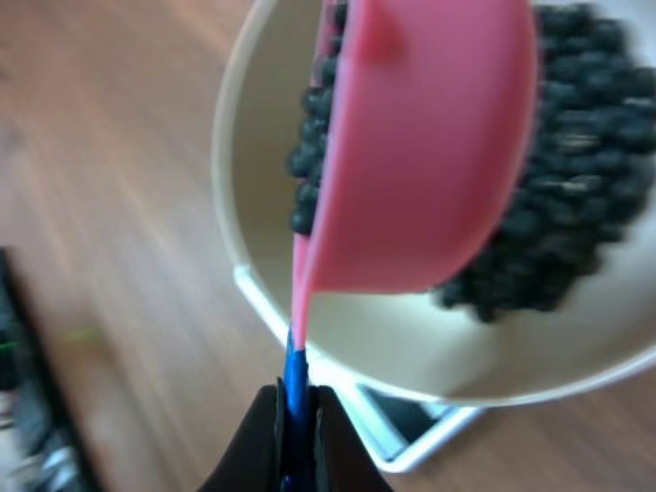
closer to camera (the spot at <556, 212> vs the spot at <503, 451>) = spot at <556, 212>
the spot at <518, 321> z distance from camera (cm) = 16.7
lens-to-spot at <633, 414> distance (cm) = 18.9
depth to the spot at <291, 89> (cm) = 19.0
